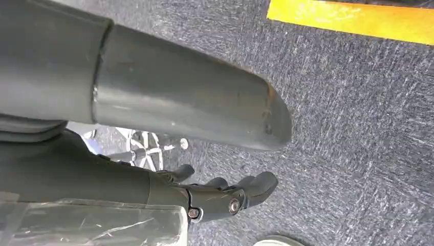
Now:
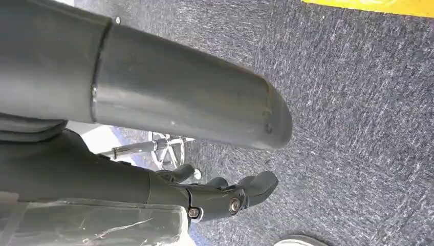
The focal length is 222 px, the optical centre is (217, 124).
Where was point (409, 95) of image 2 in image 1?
[360, 101]
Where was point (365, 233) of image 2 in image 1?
[331, 228]
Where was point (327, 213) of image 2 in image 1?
[298, 213]
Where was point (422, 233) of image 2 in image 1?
[377, 224]
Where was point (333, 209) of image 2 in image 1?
[303, 208]
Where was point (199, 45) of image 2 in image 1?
hidden
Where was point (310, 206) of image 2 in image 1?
[283, 206]
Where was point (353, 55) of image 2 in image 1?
[313, 66]
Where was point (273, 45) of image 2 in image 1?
[243, 57]
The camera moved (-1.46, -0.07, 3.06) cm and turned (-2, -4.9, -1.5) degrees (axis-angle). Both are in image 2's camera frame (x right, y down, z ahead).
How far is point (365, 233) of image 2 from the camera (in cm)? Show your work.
In image 1: (331, 228)
Lens distortion: small
With the camera's turn undone = (331, 228) rotated by (2, 4.9, 1.5) degrees = (351, 227)
Parallax in x = 351 - 365 = -14 px
Pixels from centre = 351 - 217 = 134 px
Depth = (focal length * move right - pixels from centre * move ahead) / parallax = (222 * (-1.46) - 134 * 3.06) / (-14) = (-324.12 - 410.04) / (-14) = -734.16 / (-14) = 52.4 cm
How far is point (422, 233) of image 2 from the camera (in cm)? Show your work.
In image 1: (377, 224)
Lens distortion: small
With the camera's turn undone = (377, 224) rotated by (2, 4.9, 1.5) degrees = (402, 226)
Parallax in x = 402 - 422 = -20 px
Pixels from centre = 402 - 217 = 185 px
Depth = (focal length * move right - pixels from centre * move ahead) / parallax = (222 * (-1.46) - 185 * 3.06) / (-20) = (-324.12 - 566.1) / (-20) = -890.22 / (-20) = 44.5 cm
